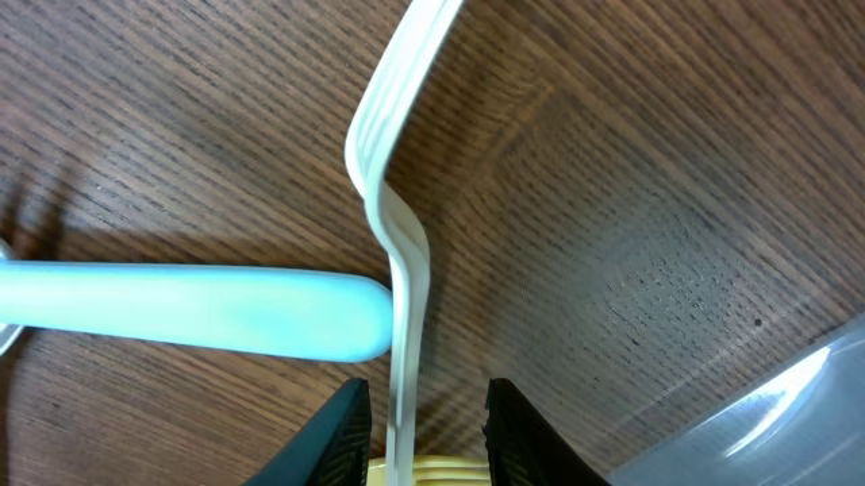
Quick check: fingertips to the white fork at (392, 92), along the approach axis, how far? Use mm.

12 mm.

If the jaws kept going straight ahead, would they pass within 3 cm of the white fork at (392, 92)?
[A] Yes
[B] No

[B] No

